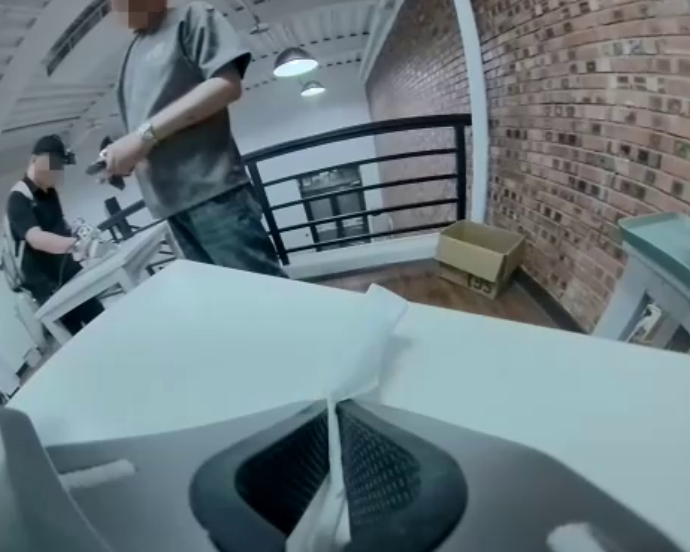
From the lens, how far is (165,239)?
1.14 m

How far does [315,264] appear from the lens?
5.318ft

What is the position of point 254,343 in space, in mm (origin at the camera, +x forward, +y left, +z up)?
(169, 73, -55)

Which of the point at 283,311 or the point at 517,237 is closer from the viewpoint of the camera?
the point at 283,311

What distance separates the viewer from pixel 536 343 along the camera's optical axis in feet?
0.38

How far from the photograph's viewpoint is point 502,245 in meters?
1.16

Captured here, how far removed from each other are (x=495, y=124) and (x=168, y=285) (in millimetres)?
1671

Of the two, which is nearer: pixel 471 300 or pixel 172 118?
pixel 172 118

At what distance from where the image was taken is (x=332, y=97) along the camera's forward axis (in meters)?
4.47

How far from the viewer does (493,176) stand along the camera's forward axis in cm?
123.6

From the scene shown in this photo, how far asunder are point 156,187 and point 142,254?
0.45 m

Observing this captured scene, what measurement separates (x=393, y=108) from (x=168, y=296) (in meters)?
3.85

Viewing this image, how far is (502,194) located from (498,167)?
0.17 metres

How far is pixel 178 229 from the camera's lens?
2.051ft

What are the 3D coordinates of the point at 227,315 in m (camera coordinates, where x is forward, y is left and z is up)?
(0.208, 0.117, -0.039)

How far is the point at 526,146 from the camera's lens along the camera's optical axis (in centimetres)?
88.3

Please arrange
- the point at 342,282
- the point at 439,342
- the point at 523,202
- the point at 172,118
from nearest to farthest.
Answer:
1. the point at 439,342
2. the point at 172,118
3. the point at 523,202
4. the point at 342,282

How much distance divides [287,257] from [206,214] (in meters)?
1.11

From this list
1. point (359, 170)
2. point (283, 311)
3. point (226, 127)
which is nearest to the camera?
point (283, 311)

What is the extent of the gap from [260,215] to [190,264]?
39.6 centimetres

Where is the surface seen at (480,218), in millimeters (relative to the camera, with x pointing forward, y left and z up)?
(1333, -882, 380)

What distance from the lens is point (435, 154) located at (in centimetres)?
129.6

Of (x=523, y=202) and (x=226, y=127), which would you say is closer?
(x=226, y=127)
